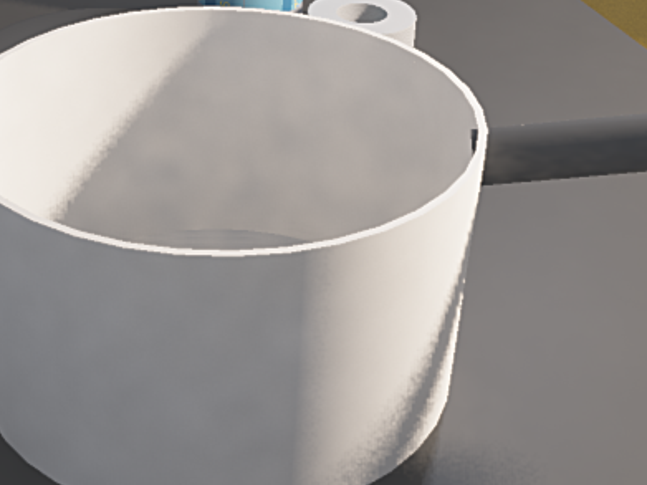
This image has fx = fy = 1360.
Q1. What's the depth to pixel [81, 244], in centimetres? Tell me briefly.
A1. Approximately 43.3 centimetres.

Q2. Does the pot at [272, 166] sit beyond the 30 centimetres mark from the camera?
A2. yes

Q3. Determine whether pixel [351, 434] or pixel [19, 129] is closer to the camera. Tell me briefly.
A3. Pixel [351, 434] is closer to the camera.

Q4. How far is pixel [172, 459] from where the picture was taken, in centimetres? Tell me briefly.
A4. Its depth is about 47.5 centimetres.

